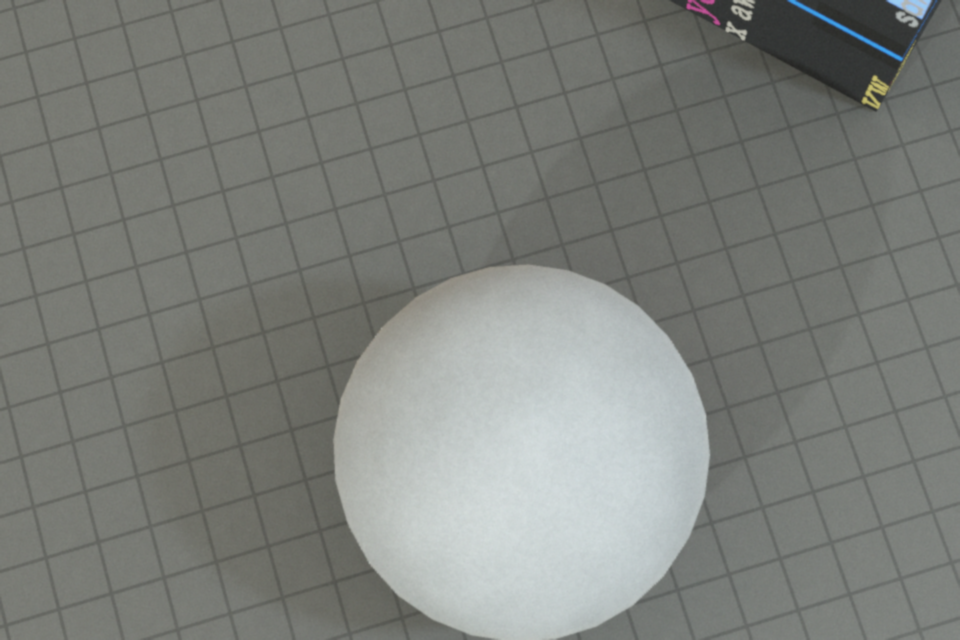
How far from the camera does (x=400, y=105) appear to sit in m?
0.414

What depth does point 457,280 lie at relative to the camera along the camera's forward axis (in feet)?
1.156

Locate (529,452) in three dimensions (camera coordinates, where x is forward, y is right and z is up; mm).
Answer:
(326, 8, -21)

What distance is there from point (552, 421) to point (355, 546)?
0.076 meters

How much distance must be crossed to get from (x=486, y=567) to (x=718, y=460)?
3.05 inches

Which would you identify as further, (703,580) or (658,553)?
(703,580)

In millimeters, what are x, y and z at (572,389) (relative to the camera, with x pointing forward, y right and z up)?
(329, 15, -11)

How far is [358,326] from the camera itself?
401mm

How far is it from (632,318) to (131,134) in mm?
124

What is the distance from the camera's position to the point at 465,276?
1.162 feet

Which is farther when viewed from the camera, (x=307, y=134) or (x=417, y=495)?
(x=307, y=134)

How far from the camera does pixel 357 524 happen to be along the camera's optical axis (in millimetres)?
347

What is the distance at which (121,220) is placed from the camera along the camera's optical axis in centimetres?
40.7

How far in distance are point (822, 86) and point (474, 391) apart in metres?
0.126

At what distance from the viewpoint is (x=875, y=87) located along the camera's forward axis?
402mm

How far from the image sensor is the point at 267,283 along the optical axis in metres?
0.403

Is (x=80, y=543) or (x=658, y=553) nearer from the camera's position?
(x=658, y=553)
